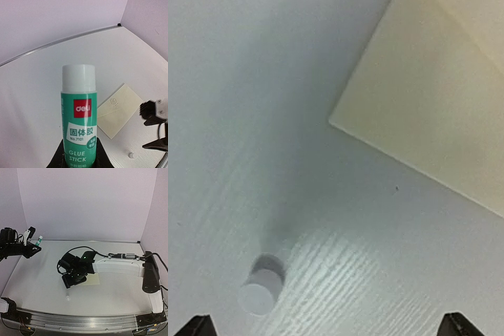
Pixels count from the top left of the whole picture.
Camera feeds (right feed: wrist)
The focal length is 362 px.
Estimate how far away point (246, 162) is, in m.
0.19
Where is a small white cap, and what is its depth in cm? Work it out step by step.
Location: (261, 285)
Opposite edges: (243, 283), (276, 300)
Size in the image = √((276 - 243)² + (300 - 283)²) = 37 px
Actual size ≈ 1.9 cm
Depth = focal length · actual size / size in the image = 362 · 1.9 / 37 = 18.6 cm
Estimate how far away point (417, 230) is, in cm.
18.2
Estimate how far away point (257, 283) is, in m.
0.18
